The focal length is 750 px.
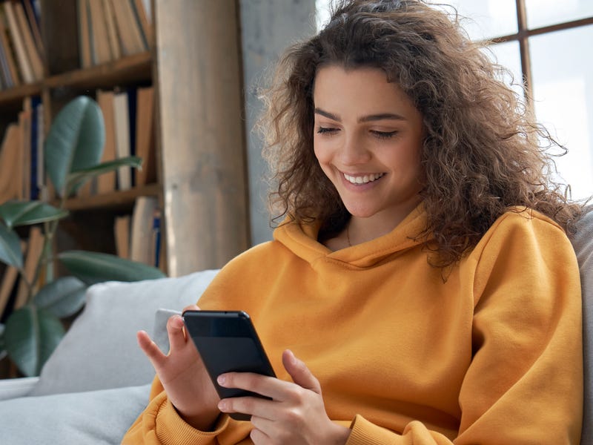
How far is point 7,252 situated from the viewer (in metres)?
2.33

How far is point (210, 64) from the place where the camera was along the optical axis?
2.38 m

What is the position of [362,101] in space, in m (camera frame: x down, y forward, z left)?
(-0.18, 1.10, -0.10)

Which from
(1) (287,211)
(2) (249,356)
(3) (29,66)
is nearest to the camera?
(2) (249,356)

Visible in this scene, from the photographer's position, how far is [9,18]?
2775mm

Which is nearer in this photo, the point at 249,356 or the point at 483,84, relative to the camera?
the point at 249,356

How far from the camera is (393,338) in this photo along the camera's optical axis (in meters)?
1.05

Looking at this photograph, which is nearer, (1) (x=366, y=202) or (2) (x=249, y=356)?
(2) (x=249, y=356)

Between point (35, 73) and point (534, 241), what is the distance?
7.35ft

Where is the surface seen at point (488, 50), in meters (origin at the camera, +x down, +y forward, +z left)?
(-0.29, 1.25, -0.32)

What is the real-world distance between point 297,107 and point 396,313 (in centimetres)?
48

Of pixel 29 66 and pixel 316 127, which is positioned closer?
pixel 316 127

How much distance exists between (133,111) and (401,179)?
158cm

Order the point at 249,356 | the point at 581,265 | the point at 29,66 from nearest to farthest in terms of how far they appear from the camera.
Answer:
the point at 249,356 < the point at 581,265 < the point at 29,66

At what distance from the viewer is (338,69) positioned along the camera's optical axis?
3.76 ft

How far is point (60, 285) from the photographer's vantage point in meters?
2.35

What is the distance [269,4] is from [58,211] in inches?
36.2

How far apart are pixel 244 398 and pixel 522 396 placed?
336 millimetres

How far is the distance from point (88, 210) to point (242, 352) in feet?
6.50

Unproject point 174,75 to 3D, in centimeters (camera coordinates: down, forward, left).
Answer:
(-46, 232, 38)

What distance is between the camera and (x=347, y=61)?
1134mm

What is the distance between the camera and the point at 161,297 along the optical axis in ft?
5.44

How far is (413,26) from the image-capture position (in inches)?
45.4
